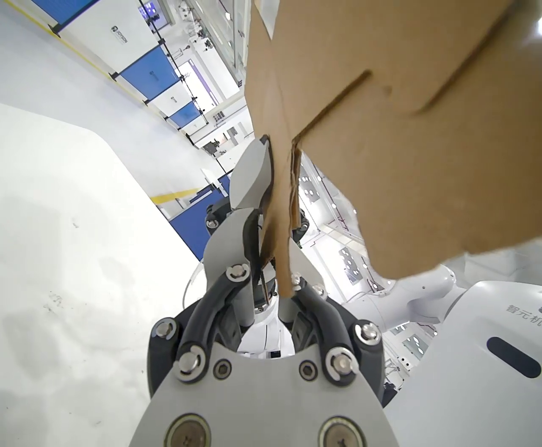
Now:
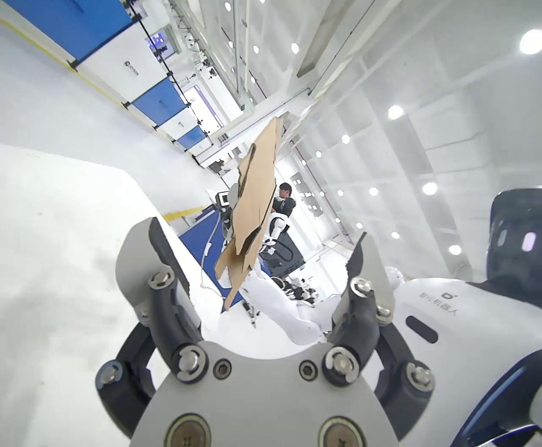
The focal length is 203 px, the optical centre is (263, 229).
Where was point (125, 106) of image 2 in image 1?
[113, 77]
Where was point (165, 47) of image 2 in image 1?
[157, 16]
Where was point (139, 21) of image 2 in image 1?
out of view
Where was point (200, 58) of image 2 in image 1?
[194, 29]
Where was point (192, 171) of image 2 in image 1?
[185, 150]
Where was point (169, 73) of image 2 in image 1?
[161, 40]
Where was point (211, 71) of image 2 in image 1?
[206, 43]
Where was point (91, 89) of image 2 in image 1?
[75, 56]
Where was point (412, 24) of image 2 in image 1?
out of view
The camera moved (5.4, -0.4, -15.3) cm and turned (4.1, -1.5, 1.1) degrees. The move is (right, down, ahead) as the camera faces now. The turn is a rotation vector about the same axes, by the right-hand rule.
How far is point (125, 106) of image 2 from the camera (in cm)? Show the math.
Match in image 1: (113, 77)
Lens distortion: too large to triangulate
Estimated depth ≈ 371.4 cm
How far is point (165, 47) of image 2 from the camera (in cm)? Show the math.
Match in image 1: (157, 16)
Lens distortion: too large to triangulate
Estimated depth ≈ 503.1 cm
